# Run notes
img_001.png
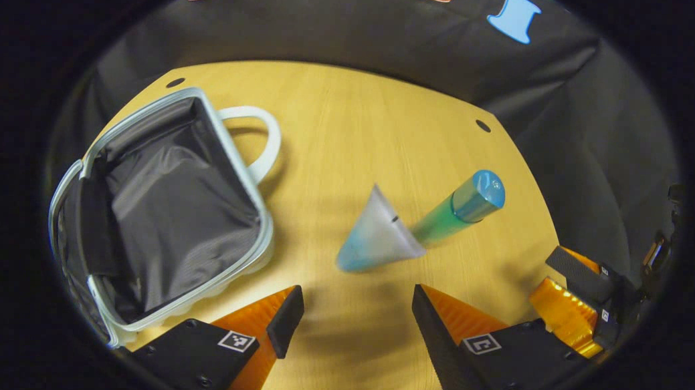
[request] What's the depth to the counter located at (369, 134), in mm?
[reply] Approximately 335 mm
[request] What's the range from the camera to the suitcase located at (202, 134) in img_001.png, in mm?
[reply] Approximately 231 mm
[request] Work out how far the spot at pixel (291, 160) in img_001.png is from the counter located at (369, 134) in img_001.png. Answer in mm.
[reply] Approximately 139 mm
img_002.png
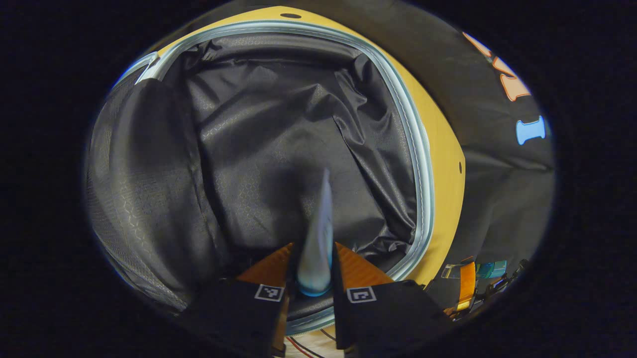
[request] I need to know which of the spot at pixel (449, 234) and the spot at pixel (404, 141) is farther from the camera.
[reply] The spot at pixel (449, 234)
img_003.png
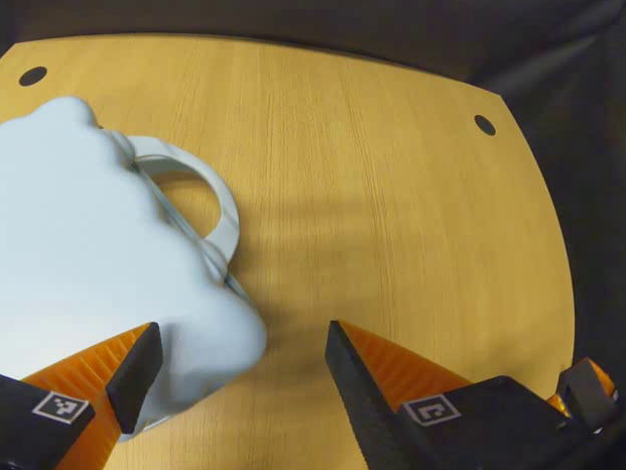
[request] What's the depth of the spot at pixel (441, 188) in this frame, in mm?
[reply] Approximately 451 mm
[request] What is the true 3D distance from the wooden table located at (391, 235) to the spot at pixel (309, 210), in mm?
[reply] Approximately 110 mm
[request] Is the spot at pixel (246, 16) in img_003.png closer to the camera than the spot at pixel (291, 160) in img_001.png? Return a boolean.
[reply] False
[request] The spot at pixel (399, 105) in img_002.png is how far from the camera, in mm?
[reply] Approximately 124 mm
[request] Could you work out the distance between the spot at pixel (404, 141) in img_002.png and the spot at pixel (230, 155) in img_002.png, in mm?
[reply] Approximately 157 mm
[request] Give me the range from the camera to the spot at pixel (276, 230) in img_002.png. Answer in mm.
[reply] Approximately 128 mm
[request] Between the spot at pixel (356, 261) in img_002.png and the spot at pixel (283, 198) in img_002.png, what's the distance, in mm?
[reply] Approximately 81 mm
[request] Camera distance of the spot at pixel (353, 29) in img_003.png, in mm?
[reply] Approximately 443 mm
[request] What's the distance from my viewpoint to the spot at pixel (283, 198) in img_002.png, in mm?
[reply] Approximately 131 mm
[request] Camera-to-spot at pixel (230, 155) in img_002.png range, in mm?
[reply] Approximately 111 mm
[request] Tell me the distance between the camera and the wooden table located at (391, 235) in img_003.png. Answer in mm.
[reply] Approximately 397 mm
